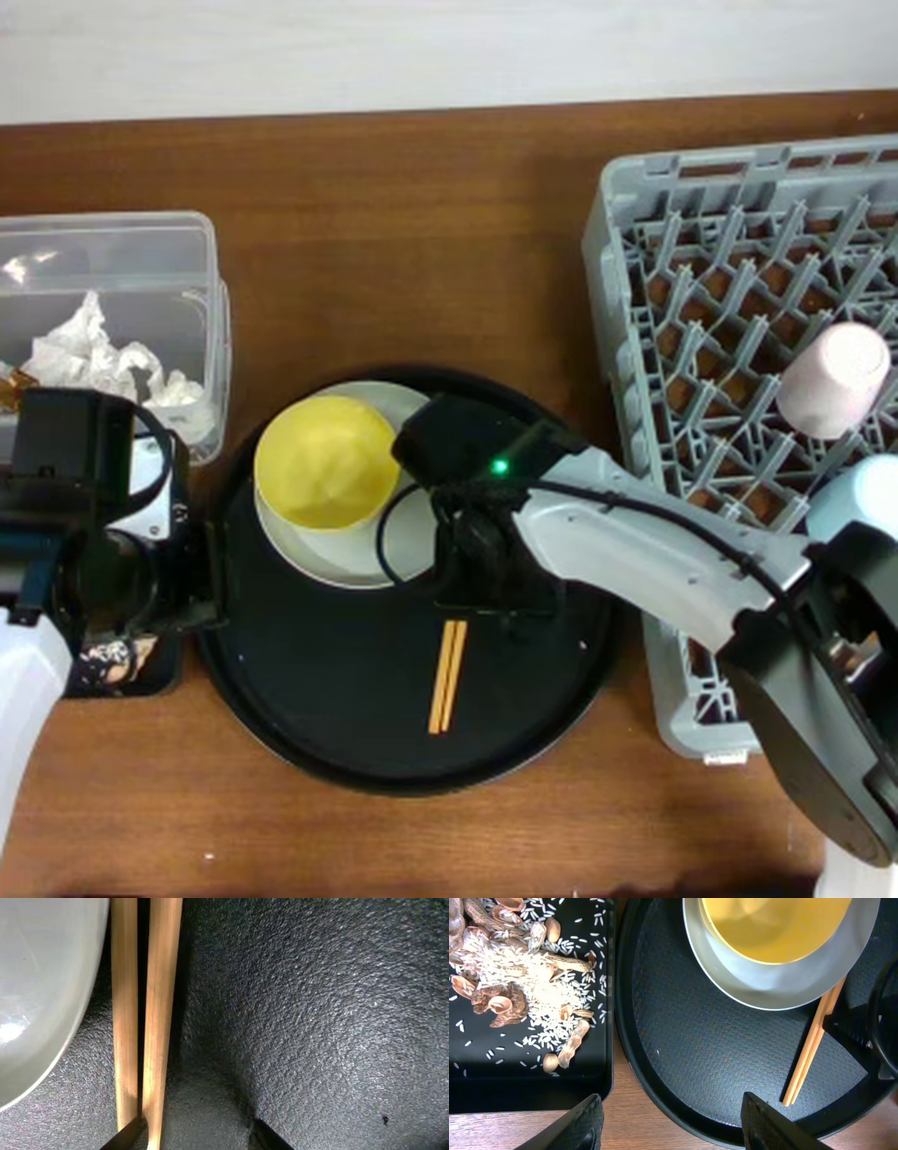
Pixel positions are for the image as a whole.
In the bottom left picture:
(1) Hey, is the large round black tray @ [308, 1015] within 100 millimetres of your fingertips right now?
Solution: Yes
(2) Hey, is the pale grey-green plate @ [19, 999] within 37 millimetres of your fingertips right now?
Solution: No
